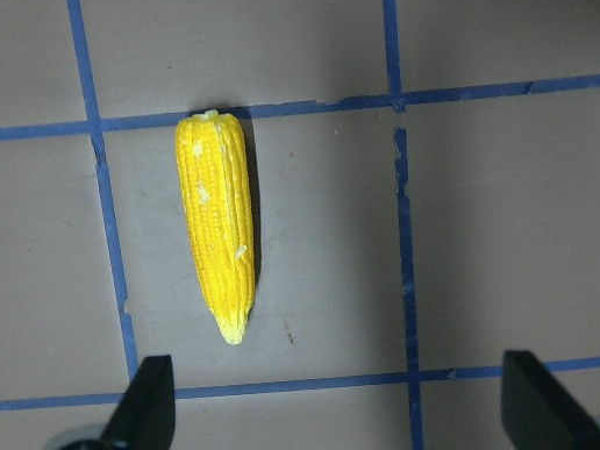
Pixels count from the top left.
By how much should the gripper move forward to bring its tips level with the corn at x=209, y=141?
Roughly 8.4 in.
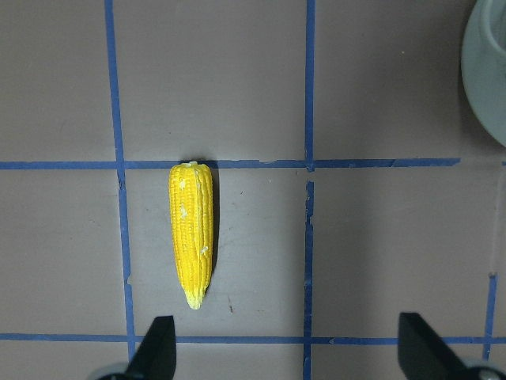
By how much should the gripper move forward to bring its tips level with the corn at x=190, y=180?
Roughly 10.4 in.
